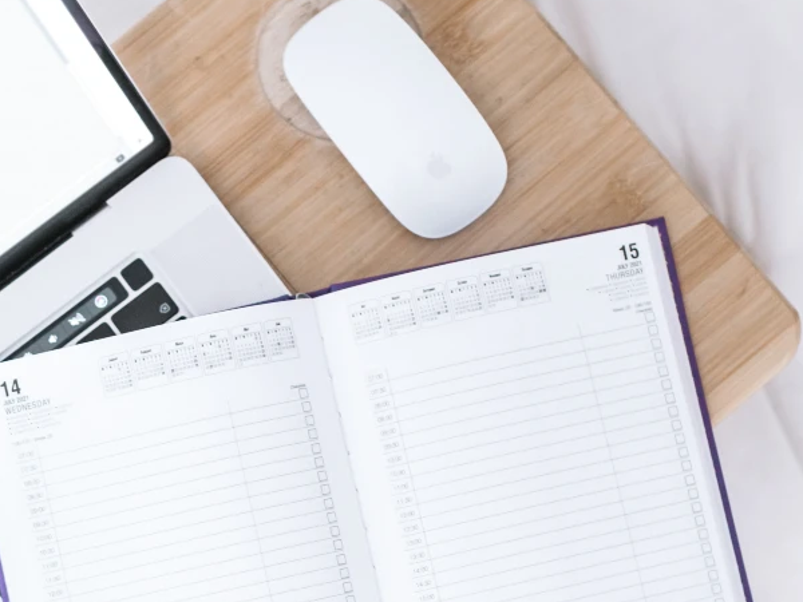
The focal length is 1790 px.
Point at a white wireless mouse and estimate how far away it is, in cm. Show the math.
Location: (395, 115)
Edges: (317, 14), (475, 217)
Size in pixels = √((475 - 317)² + (217 - 14)²) = 257 px
Physical size ≈ 10.9 cm
Distance = focal length × physical size / size in pixels = 1790 × 10.9 / 257 = 75.9 cm
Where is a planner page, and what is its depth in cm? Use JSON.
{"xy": [188, 581], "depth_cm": 73.6}
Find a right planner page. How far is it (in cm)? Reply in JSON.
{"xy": [542, 502], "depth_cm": 73.9}
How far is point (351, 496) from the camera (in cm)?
74.1
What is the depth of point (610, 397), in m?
0.741
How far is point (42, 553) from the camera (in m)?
0.737
